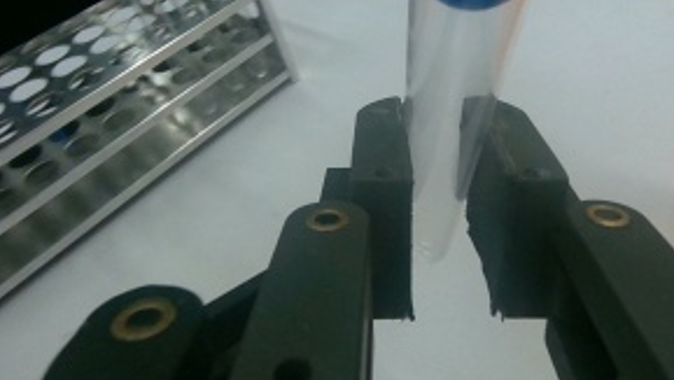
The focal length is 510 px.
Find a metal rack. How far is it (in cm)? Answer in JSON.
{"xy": [87, 85], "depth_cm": 26.0}
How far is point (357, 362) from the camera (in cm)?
5.1
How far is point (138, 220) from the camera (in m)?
0.286
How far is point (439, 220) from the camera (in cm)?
9.9
